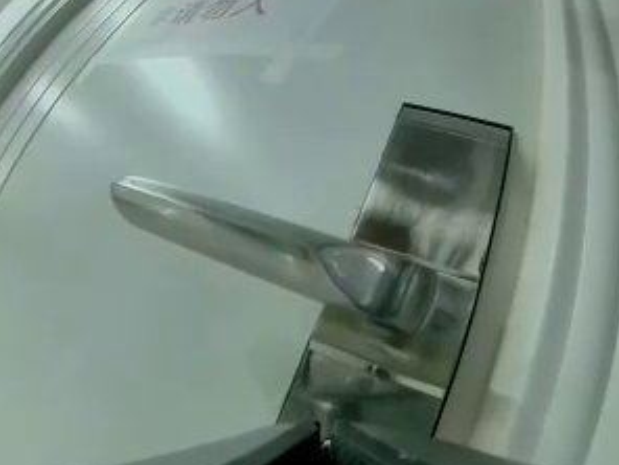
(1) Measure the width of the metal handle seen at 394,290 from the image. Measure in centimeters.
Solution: Best guess: 2.0 centimeters.
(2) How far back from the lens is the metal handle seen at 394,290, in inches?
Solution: About 3.6 inches from the camera.
